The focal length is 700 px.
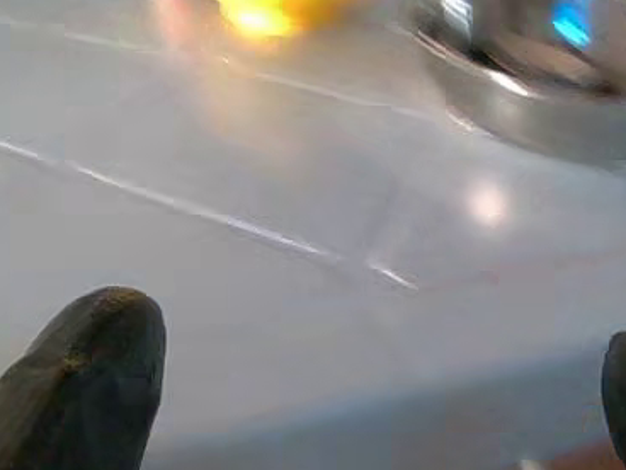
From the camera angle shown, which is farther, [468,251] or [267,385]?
[468,251]

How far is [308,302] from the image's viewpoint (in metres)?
0.177

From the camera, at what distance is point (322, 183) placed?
0.760 ft

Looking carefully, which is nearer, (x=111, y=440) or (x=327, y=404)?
(x=111, y=440)

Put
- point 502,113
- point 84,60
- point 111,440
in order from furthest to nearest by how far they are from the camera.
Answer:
1. point 84,60
2. point 502,113
3. point 111,440

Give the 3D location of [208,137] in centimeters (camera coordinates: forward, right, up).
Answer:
(25.9, -3.8, 3.6)

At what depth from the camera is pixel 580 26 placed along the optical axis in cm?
32.8

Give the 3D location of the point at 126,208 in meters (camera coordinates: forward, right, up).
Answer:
(0.215, -0.057, 0.008)

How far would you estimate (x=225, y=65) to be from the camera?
1.061 ft

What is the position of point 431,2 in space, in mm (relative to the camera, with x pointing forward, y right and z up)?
(309, 52, 102)

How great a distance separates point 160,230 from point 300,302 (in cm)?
5.3

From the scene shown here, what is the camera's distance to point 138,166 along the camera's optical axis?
23.9 centimetres

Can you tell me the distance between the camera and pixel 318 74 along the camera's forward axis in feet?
1.037

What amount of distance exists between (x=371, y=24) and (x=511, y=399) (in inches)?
10.28

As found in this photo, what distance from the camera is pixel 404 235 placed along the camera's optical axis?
20.5 cm

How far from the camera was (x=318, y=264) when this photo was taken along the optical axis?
0.191 metres

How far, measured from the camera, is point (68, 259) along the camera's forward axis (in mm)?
191

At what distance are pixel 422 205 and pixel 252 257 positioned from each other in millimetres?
61

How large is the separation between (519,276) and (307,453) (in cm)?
8.0

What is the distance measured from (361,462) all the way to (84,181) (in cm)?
13.2

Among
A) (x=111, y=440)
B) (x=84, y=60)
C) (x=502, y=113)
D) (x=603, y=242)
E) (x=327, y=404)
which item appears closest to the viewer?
(x=111, y=440)

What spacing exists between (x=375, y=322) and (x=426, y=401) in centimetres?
2.5

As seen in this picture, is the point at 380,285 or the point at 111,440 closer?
the point at 111,440
